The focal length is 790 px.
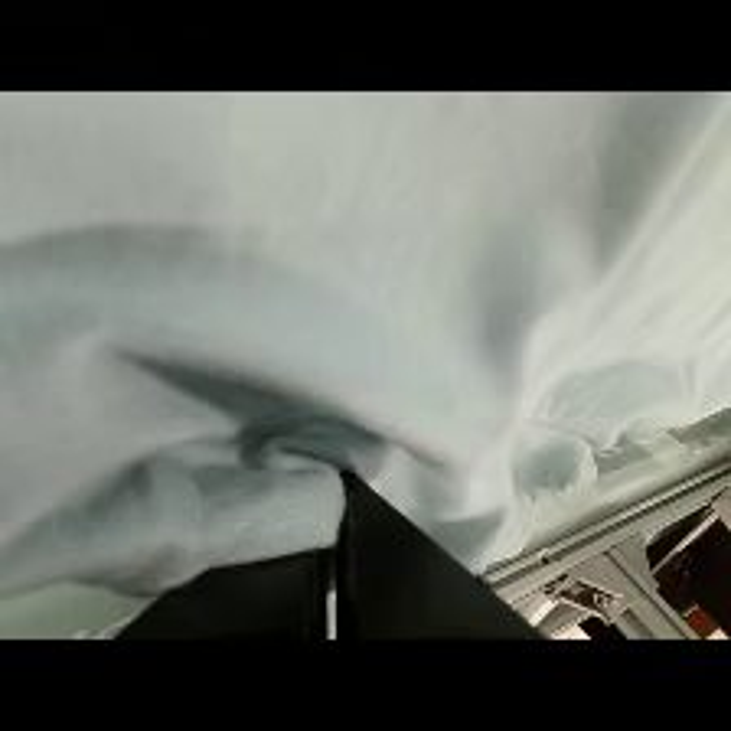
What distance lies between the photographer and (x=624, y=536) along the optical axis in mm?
463

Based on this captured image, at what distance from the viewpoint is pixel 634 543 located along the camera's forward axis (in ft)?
1.560
